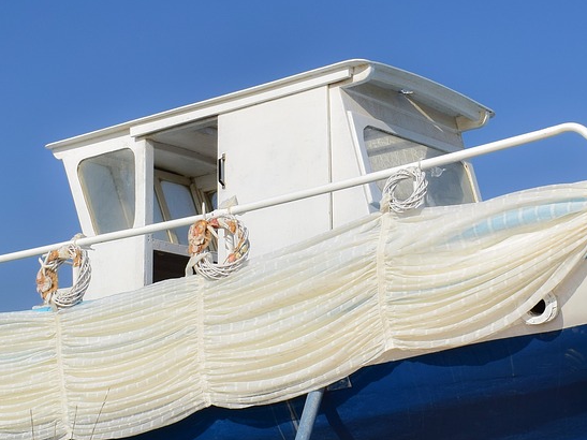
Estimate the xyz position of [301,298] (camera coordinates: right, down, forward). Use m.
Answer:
(0.04, 0.44, 6.21)

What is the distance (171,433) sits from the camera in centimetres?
701

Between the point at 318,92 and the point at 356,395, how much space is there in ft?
7.75

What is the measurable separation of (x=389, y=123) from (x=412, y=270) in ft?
7.74

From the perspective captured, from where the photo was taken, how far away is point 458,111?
873cm

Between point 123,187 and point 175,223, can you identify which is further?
point 123,187

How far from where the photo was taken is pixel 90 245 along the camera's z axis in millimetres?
7798

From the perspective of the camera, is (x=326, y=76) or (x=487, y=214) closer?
(x=487, y=214)

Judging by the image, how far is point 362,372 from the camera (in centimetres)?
619

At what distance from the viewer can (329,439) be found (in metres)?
6.50

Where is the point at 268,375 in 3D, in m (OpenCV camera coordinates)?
(-0.14, 0.87, 6.29)

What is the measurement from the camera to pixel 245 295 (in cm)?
644

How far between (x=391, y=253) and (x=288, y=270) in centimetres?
66

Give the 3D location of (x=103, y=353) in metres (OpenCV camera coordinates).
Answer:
(-1.17, 0.83, 7.03)

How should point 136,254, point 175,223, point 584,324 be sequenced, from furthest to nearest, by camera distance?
1. point 136,254
2. point 175,223
3. point 584,324

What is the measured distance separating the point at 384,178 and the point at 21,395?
9.54ft

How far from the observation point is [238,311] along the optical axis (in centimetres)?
644

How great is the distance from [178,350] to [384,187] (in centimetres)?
162

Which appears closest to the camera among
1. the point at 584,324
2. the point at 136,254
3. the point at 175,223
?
the point at 584,324

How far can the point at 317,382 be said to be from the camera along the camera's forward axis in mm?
6066

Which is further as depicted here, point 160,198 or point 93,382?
point 160,198

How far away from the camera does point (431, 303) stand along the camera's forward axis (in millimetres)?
5775

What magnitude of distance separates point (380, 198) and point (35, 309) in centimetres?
245
